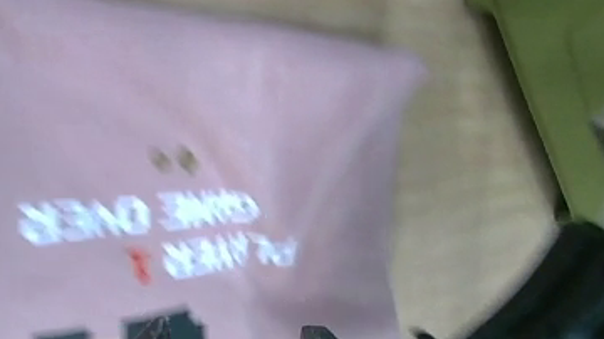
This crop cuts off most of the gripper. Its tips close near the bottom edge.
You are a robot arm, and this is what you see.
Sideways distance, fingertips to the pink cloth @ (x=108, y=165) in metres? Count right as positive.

-0.051

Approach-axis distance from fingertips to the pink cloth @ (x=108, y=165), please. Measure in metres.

0.105

